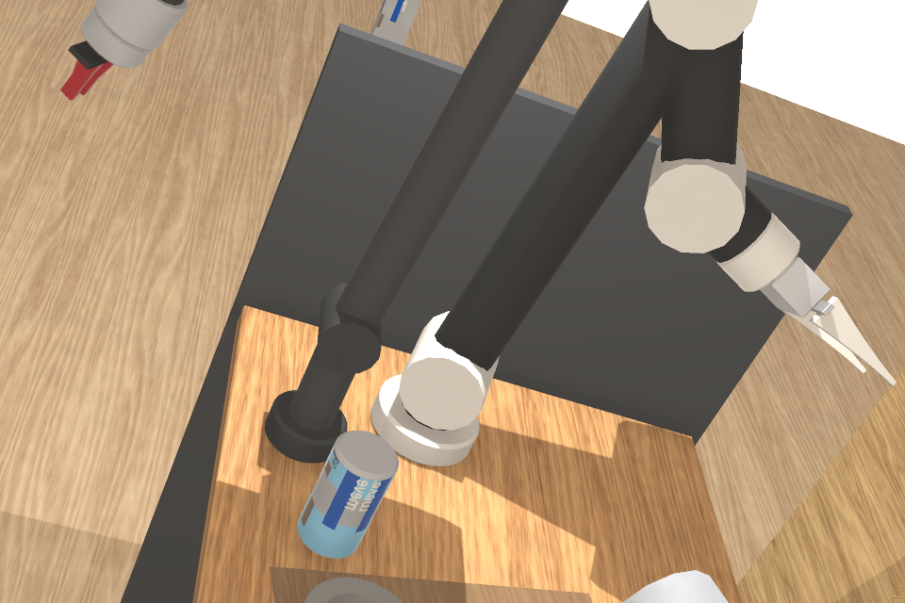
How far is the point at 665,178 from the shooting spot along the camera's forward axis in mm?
1205

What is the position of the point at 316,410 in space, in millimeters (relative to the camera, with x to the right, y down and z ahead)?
(-144, 115, 1323)

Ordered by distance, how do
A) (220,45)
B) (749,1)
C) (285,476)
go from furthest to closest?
(220,45), (285,476), (749,1)

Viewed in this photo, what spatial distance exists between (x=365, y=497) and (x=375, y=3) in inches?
150.38

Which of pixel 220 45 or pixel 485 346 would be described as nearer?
pixel 485 346

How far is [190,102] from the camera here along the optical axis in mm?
3629

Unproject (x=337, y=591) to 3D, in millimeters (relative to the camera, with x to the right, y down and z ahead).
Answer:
(-105, 267, 1156)

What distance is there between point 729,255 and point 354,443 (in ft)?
1.35

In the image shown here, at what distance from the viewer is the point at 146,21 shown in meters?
1.06

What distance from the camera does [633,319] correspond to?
61.58 inches

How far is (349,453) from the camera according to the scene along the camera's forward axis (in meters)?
1.20

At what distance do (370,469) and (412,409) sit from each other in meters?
0.21

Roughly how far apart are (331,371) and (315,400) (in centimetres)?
4.4

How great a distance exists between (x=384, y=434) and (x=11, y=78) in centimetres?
234.5

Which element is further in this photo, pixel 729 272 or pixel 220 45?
pixel 220 45

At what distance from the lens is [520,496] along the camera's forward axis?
1445 millimetres

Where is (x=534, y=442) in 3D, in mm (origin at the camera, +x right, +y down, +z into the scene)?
(100, 172, 1535)

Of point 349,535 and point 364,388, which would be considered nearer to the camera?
point 349,535

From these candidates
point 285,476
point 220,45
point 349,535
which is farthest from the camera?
point 220,45

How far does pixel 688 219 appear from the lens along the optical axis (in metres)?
1.22

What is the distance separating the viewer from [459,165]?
1161mm

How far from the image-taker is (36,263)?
279.1cm

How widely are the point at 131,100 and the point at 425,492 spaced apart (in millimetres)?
2418
